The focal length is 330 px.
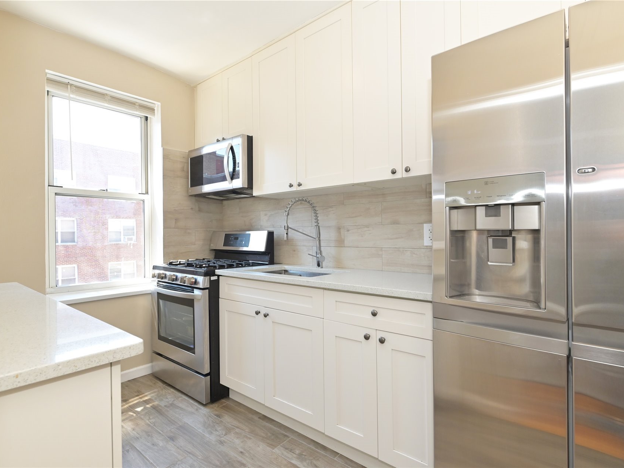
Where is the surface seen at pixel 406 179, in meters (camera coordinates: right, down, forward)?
(0.54, -0.31, 1.88)

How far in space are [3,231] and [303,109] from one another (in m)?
2.14

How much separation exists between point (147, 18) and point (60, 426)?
252 cm

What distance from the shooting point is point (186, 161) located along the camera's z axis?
3.19 m

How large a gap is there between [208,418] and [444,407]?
1561 millimetres

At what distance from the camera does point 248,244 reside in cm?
294

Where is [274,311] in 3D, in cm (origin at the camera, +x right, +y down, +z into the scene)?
(-23, 47, 204)

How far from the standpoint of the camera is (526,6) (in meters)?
1.40

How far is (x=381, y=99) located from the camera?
1.88m

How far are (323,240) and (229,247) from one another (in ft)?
3.39

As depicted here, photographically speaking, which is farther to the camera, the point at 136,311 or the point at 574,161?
the point at 136,311

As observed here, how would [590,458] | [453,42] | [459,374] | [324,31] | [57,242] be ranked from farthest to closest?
[57,242] → [324,31] → [453,42] → [459,374] → [590,458]

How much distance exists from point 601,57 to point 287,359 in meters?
1.92

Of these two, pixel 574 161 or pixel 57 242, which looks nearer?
pixel 574 161

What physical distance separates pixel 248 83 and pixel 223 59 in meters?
0.35

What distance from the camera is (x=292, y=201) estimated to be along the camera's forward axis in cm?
276

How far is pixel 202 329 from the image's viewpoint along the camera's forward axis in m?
2.36

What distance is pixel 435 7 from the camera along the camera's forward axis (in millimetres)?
1653

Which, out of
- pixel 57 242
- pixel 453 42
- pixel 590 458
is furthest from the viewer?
pixel 57 242

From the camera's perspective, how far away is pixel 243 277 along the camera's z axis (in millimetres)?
2247

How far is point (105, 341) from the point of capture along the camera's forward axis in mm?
746

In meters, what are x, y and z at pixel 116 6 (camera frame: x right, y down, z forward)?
(-1.26, -1.47, 2.16)

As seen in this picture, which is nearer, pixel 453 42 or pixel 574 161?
pixel 574 161
